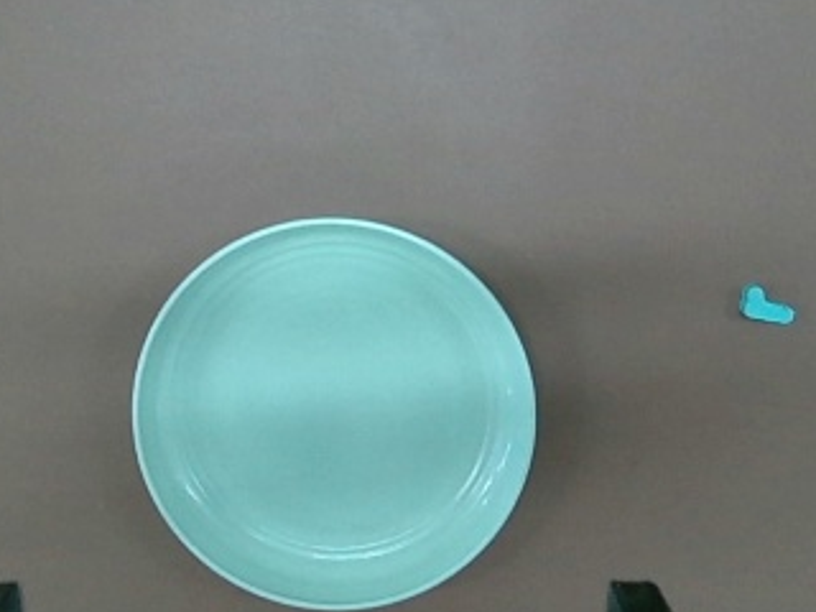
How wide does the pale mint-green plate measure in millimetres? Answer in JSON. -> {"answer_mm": 196}
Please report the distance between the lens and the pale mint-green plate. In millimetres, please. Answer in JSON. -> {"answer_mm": 502}
